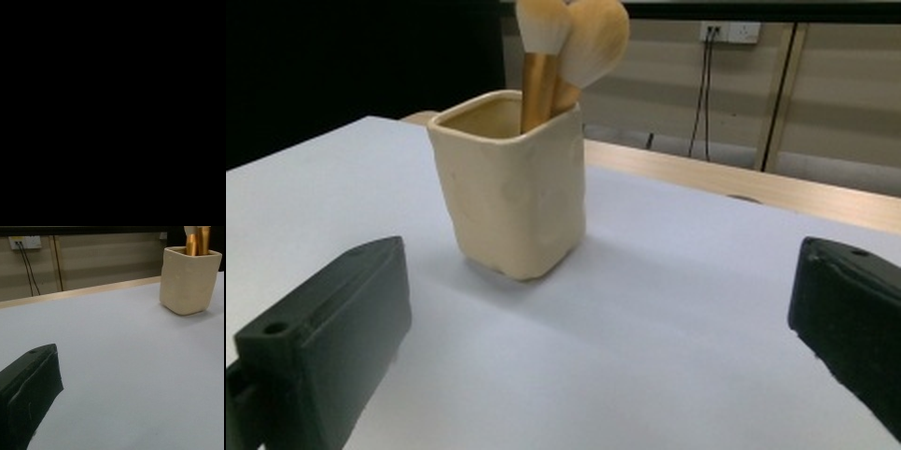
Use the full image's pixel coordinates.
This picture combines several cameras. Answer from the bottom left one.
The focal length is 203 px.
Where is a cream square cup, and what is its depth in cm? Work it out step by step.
Location: (189, 281)
Edges: (184, 314), (192, 256)
Apparent size = √((192 - 184)² + (314 - 256)²) = 59 px
True size ≈ 10.2 cm
Distance from the camera = focal length · true size / apparent size = 203 · 10.2 / 59 = 35.1 cm
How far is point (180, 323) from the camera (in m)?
0.359
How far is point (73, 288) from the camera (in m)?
1.570
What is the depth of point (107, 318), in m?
0.365
